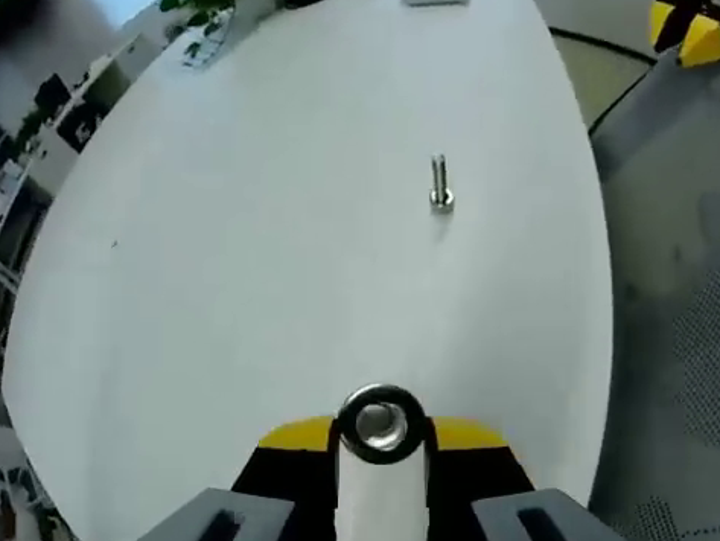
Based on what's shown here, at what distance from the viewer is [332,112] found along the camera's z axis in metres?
0.358

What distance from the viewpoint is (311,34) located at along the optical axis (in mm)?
486

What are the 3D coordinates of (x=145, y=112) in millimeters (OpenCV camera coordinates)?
(-514, -375, 574)

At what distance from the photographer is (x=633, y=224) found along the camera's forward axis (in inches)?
8.38

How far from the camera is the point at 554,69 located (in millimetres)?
310

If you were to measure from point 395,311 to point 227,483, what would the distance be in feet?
0.694

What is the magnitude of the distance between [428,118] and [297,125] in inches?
6.23

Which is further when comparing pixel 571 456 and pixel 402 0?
pixel 402 0

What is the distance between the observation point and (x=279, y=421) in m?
0.232

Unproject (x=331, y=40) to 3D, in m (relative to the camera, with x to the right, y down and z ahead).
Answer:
(-0.054, -0.396, 0.453)

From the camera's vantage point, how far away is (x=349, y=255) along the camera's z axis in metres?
0.273

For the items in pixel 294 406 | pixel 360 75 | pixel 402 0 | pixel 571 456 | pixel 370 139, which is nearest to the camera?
pixel 571 456

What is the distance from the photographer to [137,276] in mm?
343

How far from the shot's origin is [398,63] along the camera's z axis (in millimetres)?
374

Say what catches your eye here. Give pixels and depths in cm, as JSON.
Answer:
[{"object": "white desk", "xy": [248, 255], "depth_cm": 30.2}]

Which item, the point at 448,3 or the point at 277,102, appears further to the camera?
the point at 448,3

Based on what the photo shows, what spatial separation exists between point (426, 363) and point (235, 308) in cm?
17.7

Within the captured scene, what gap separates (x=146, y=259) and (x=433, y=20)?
570 millimetres
